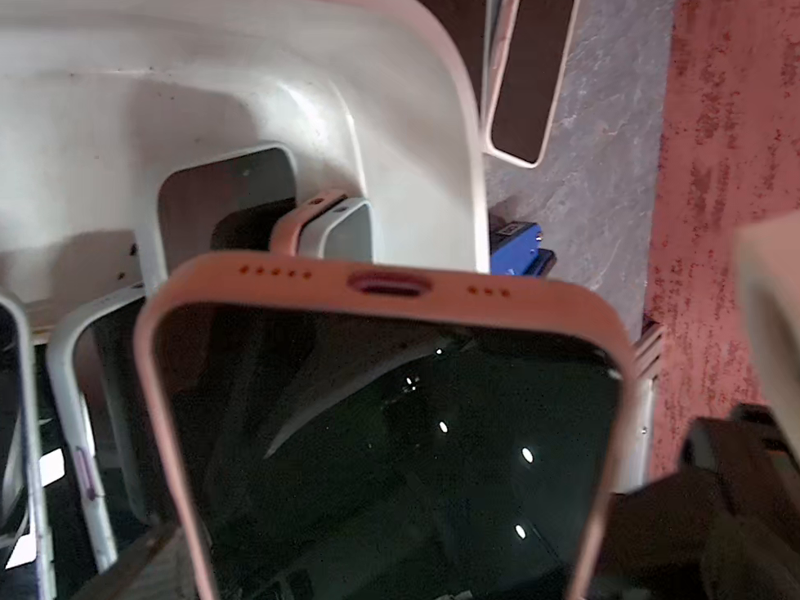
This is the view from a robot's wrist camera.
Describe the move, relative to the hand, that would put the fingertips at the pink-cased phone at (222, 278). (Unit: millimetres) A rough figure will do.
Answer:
left by 34 mm, up by 47 mm, forward by 8 mm
